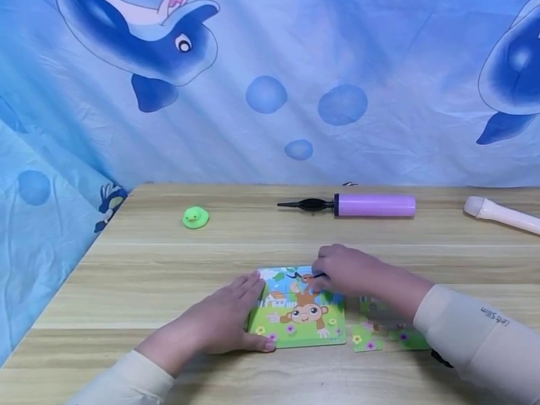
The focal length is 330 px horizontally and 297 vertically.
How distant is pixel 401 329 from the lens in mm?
478

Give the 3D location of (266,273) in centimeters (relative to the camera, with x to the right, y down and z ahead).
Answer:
(-0.4, 13.7, 59.2)

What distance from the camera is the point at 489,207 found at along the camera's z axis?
1.893 feet

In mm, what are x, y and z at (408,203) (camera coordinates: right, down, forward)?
(273, 4, 615)

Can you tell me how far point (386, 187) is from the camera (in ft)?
2.386

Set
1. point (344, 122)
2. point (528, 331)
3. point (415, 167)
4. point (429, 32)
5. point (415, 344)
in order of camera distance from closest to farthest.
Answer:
1. point (528, 331)
2. point (429, 32)
3. point (415, 344)
4. point (344, 122)
5. point (415, 167)

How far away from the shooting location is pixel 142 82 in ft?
1.989

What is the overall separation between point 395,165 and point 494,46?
1.034 feet

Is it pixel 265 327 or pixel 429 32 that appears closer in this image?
pixel 429 32

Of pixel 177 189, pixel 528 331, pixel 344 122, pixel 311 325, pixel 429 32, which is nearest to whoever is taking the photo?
pixel 528 331

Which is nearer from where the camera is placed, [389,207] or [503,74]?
[503,74]

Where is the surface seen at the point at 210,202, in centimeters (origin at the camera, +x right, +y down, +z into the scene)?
(-12.2, -0.1, 76.4)

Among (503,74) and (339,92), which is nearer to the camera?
(503,74)

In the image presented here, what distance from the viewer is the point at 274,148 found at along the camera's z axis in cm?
67.2

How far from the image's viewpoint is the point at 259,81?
555 millimetres

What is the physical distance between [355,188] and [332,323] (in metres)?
0.352

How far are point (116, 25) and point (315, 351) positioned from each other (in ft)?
1.944

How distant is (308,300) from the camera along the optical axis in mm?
546

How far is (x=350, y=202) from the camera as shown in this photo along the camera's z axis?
0.642 metres

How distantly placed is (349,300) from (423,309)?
0.171 metres

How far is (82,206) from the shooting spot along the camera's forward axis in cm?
69.3

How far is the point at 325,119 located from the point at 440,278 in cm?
38.2

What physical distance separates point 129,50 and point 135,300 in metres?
0.434
